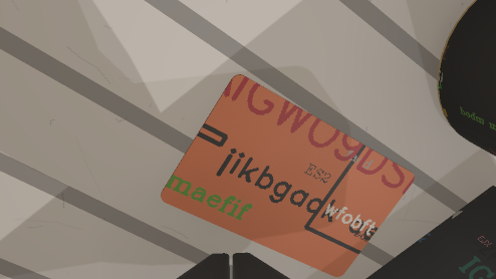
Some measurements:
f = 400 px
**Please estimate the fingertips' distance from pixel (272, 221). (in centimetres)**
2.4 centimetres

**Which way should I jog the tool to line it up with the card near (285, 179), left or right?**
Right

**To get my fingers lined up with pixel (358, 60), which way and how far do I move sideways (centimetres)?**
4.5 centimetres right

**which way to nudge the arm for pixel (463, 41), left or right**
Right

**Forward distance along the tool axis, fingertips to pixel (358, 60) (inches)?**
0.6 inches

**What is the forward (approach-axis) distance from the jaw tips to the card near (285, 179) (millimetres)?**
13 millimetres

